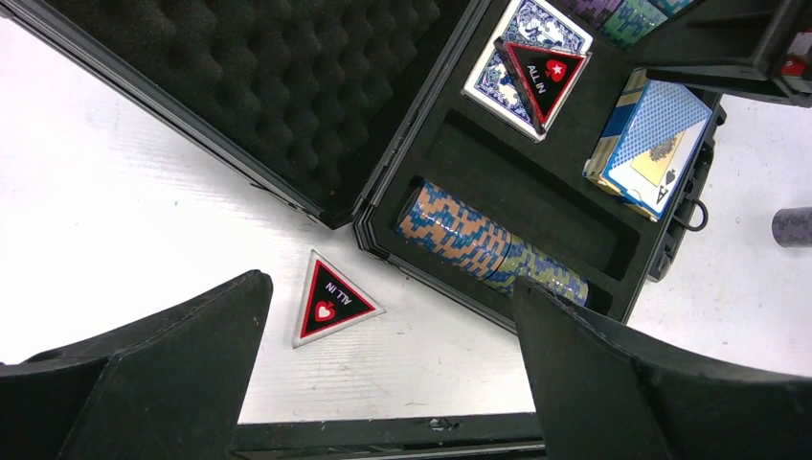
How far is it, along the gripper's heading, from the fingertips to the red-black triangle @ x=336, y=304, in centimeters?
6.9 centimeters
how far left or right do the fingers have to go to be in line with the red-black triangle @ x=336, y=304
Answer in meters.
left: 0.044 meters
